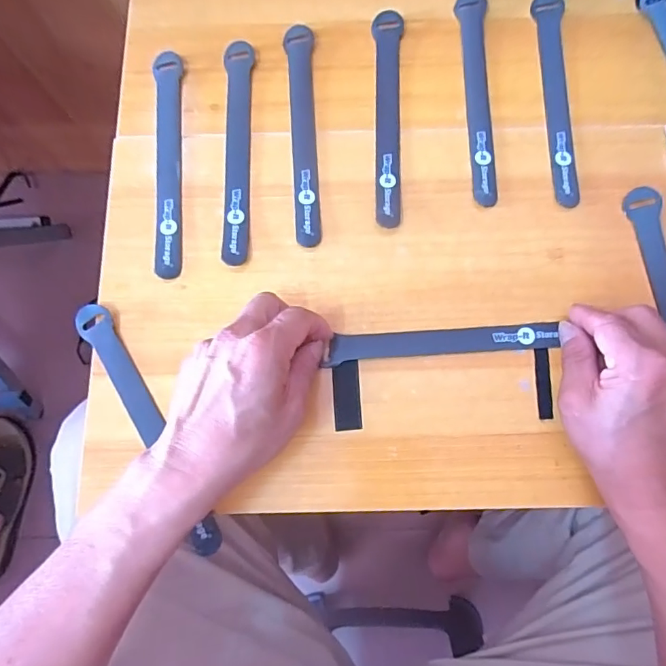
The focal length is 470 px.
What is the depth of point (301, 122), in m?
0.378
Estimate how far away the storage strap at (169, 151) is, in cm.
37.8
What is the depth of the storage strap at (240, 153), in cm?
37.8
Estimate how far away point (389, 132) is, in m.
0.381
